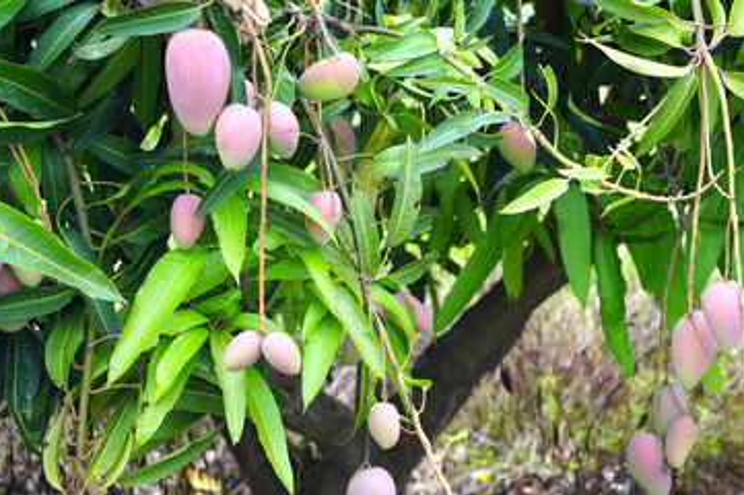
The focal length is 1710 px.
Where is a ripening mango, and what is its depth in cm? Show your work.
Pixel: (196, 79)
Endpoints: (196, 29), (198, 137)
Apparent span = √((198 − 196)² + (137 − 29)²) = 108 px
Real span ≈ 10.7 cm
Distance from the camera = focal length × real span ÷ apparent span = 1710 × 10.7 ÷ 108 = 169.4 cm
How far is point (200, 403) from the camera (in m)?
2.029
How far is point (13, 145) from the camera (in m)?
1.910
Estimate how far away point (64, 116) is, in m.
1.944
